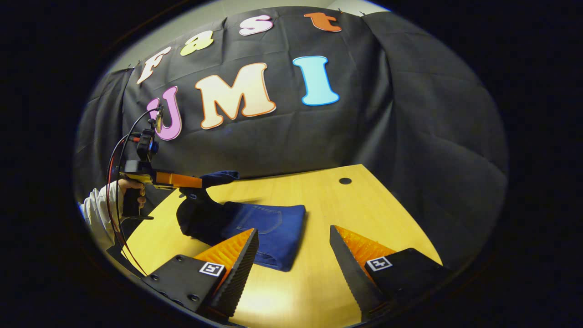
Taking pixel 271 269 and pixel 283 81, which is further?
pixel 283 81

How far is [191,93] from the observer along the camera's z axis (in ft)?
1.81

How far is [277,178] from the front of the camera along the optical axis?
784mm

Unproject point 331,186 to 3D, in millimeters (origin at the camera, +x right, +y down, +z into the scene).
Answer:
(181, 98, 647)

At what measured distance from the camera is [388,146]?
770 millimetres

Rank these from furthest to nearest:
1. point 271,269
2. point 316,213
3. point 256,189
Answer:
point 256,189 → point 316,213 → point 271,269

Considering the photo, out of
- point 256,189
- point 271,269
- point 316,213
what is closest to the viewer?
point 271,269

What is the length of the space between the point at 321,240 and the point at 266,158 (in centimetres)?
51.8

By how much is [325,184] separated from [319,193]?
0.07m

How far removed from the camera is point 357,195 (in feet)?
1.83

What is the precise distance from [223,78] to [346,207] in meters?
0.87

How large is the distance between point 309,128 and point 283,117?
0.14 metres

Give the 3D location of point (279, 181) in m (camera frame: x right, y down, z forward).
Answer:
(-0.066, 0.084, 0.748)

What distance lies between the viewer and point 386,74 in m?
0.55

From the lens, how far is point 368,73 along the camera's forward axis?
56.4cm

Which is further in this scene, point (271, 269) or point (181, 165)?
point (181, 165)

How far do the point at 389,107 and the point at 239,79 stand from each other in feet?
2.78

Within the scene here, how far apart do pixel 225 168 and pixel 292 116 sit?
18.83 inches

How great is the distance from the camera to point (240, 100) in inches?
23.49

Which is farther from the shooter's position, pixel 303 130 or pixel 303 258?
pixel 303 130

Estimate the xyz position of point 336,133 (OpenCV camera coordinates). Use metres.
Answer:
(0.229, -0.200, 0.707)

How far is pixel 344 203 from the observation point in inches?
20.92

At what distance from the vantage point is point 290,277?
0.26 metres
